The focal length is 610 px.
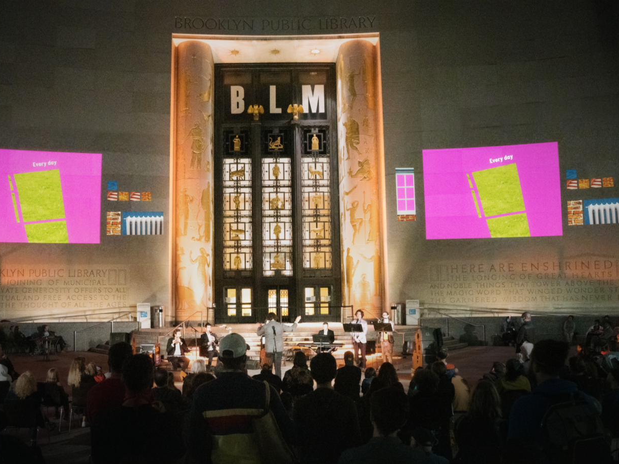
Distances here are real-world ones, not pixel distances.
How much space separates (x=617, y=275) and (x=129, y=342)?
672 inches

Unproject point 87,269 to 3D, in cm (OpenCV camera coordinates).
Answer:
(-829, 141, 2241)

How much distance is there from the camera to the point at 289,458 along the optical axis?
12.3 ft

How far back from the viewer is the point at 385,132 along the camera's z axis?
2409 centimetres

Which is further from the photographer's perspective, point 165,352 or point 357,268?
point 357,268

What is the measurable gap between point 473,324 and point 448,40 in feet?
35.9

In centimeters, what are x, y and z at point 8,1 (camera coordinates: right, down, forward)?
(-1121, -859, 2224)

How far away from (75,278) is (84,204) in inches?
109

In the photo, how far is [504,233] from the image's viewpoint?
23.2 meters

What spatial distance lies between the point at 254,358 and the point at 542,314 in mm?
11099

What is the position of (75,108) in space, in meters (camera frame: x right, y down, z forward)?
(-8.84, -4.66, 22.68)

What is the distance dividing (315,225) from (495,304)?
25.0 ft

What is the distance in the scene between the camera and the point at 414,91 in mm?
24084

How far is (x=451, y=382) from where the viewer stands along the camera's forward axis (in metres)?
6.83

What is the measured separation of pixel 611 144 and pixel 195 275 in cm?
1610

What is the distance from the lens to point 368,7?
2440 cm

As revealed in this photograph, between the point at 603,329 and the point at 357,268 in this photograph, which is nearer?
the point at 603,329

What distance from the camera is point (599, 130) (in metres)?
23.0

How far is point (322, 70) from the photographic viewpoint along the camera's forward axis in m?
26.4

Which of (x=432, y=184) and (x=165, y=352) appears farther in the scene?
(x=432, y=184)

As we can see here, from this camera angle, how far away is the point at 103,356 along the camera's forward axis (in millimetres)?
19419
